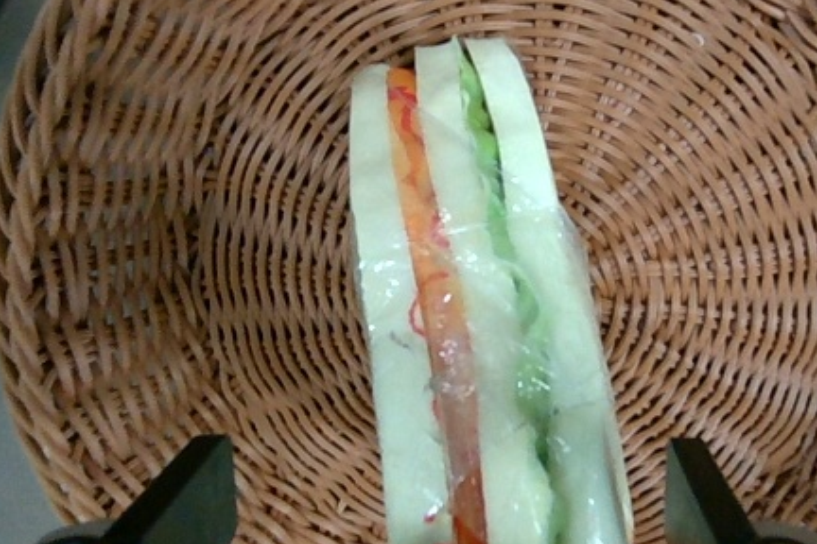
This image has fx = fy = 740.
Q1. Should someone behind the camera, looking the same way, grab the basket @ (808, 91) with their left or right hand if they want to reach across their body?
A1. left

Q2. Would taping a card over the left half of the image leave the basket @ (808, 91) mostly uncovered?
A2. yes

